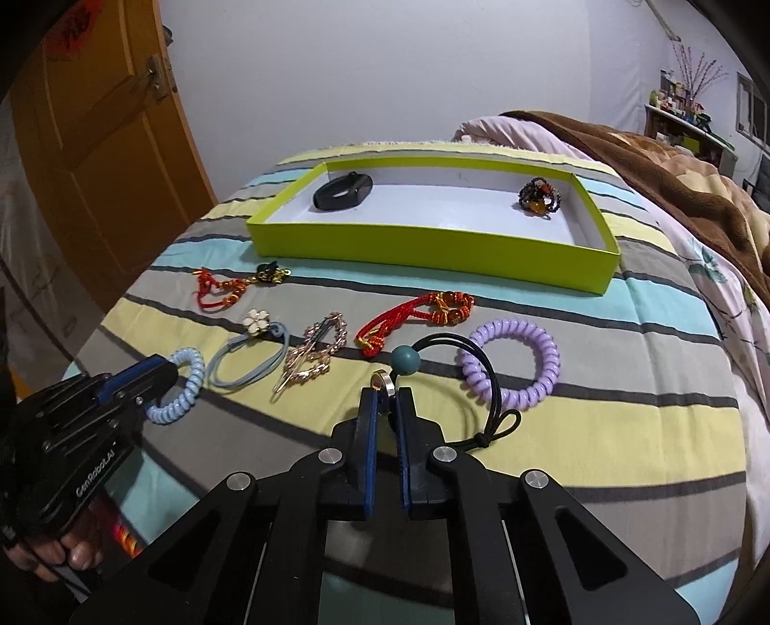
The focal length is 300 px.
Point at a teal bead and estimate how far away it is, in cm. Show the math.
Pixel: (404, 361)
Endpoints: (405, 345), (405, 375)
Size in the image = 375 - 345 = 30 px
Real size ≈ 1.3 cm
Distance = focal length * real size / size in the image = 300 * 1.3 / 30 = 13.0 cm
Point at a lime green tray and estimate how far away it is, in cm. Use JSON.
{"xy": [453, 213], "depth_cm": 24.1}
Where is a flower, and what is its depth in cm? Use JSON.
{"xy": [258, 322], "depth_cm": 16.8}
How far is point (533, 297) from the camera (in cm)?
16.6
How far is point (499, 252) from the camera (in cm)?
16.7
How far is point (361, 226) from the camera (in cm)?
18.4
